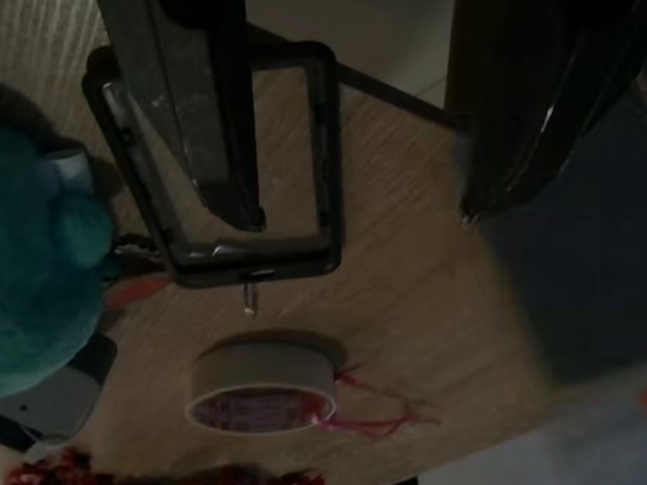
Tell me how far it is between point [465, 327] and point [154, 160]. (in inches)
around 8.2 inches

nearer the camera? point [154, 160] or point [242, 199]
point [242, 199]

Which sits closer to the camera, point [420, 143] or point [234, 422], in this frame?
point [420, 143]

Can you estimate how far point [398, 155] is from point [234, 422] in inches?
around 9.7 inches

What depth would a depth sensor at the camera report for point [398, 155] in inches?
around 8.6 inches

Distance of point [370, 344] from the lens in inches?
around 13.8 inches

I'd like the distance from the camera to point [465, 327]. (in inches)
around 13.3 inches

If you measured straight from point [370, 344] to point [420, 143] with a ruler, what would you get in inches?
around 6.5 inches

